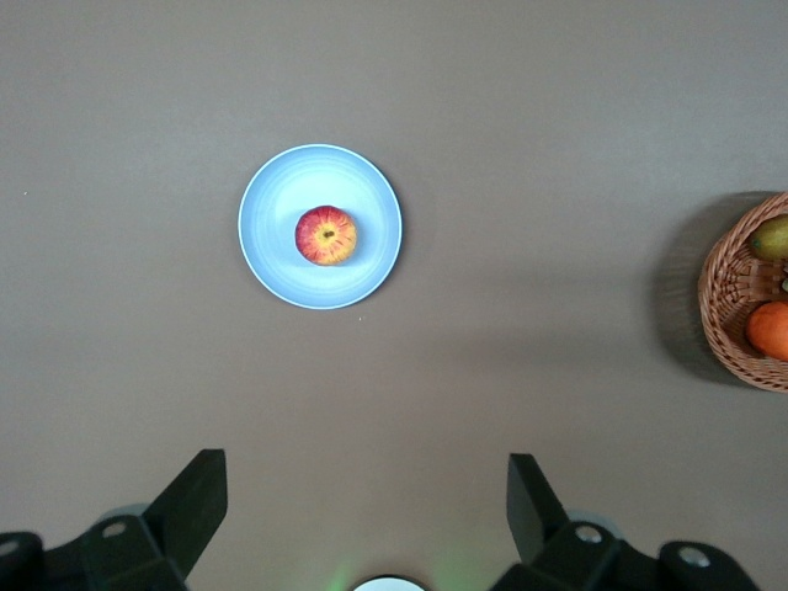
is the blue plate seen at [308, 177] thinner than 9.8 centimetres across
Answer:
no
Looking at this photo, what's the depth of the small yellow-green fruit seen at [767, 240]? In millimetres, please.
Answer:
529 millimetres
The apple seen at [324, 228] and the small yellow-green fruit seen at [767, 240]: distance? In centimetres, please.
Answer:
49.7 centimetres
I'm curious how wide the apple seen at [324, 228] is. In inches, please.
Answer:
2.7 inches
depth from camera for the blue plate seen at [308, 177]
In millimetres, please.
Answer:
587 millimetres
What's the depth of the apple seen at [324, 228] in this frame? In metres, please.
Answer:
0.539 metres
